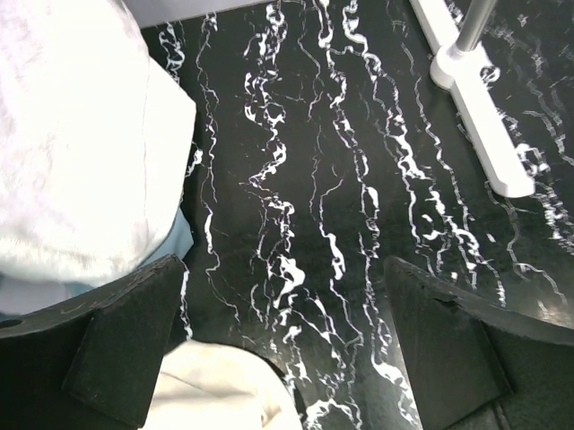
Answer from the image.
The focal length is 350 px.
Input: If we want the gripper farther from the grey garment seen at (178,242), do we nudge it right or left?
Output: Right
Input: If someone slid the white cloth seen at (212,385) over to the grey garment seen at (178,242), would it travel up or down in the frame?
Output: Up
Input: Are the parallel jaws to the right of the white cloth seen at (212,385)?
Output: Yes
